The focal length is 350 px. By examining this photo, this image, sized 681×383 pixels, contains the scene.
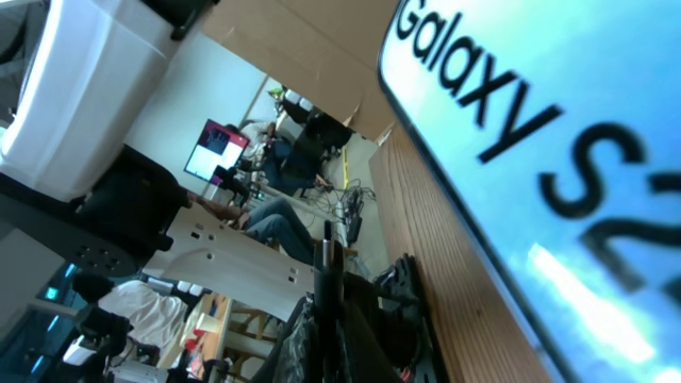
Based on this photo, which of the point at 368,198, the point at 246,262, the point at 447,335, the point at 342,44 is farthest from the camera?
the point at 368,198

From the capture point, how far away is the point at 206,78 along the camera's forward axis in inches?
139.49

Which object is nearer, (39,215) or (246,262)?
(39,215)

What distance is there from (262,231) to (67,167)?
1756 millimetres

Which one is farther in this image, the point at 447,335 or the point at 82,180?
the point at 447,335

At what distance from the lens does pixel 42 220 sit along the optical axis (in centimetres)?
23.9

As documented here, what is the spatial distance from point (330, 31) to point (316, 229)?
2766 millimetres

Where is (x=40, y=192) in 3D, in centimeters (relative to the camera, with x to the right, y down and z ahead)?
(-20.4, 0.1, 23.5)

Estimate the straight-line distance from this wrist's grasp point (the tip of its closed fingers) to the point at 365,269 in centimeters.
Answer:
233.7

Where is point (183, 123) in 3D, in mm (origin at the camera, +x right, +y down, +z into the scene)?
(-1609, -690, 3590)

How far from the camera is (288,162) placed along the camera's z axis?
3662 millimetres

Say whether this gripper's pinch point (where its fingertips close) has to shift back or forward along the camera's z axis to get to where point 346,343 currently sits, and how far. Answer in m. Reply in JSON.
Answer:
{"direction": "back", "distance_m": 0.027}

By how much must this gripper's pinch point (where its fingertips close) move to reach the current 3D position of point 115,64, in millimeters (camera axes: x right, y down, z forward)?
(-111, -98, 76)

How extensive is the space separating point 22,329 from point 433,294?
442.0 cm

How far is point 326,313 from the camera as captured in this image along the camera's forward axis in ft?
0.271

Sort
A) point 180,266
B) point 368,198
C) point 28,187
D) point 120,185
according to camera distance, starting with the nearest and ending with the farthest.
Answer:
point 28,187, point 120,185, point 180,266, point 368,198

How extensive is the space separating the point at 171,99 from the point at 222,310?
2.720 meters

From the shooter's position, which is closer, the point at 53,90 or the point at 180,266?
the point at 53,90

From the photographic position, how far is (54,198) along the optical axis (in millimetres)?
243

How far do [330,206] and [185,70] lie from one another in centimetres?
202.6

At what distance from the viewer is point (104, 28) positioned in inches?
6.19

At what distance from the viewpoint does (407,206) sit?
663 mm

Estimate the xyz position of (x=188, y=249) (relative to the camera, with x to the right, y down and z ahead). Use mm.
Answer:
(-132, 53, 304)

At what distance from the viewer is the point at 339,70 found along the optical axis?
0.791 metres

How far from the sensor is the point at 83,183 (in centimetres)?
23.8

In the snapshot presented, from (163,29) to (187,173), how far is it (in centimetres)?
308.3

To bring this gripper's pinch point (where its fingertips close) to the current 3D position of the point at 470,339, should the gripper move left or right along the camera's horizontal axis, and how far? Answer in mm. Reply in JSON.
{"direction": "right", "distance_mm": 160}
